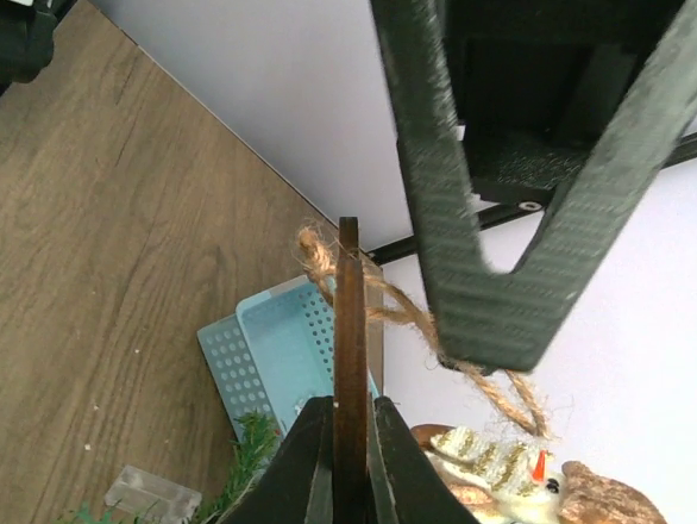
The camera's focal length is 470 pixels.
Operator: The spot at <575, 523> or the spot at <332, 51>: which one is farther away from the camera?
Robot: the spot at <332, 51>
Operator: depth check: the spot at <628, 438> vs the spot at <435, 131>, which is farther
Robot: the spot at <628, 438>
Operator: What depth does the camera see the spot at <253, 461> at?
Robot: 349mm
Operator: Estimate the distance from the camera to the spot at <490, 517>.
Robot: 175mm
